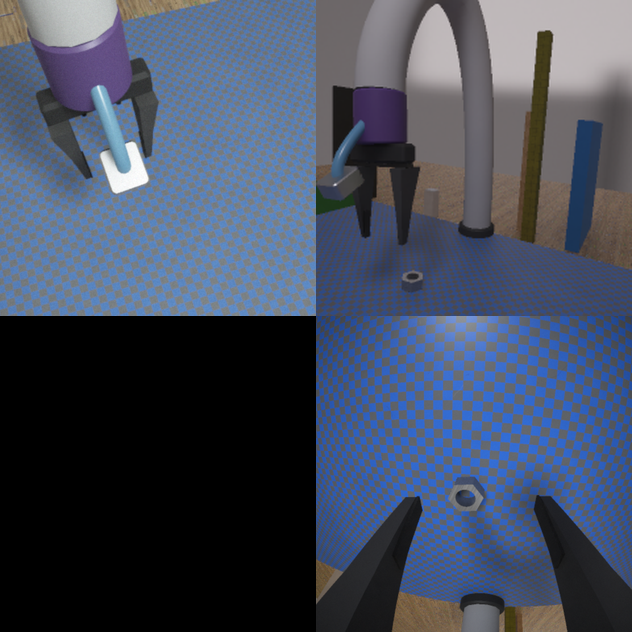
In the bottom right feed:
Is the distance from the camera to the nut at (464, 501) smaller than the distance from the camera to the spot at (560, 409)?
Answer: No
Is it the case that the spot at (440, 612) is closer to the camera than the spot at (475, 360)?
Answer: No
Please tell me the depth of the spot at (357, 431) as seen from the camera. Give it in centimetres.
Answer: The depth of the spot at (357, 431) is 18.7 centimeters.
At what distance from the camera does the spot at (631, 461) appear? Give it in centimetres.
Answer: In this image, the depth of the spot at (631, 461) is roughly 16.7 centimeters.
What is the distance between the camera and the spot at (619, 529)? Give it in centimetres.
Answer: From the viewpoint of this photo, the spot at (619, 529) is 21.3 centimeters away.
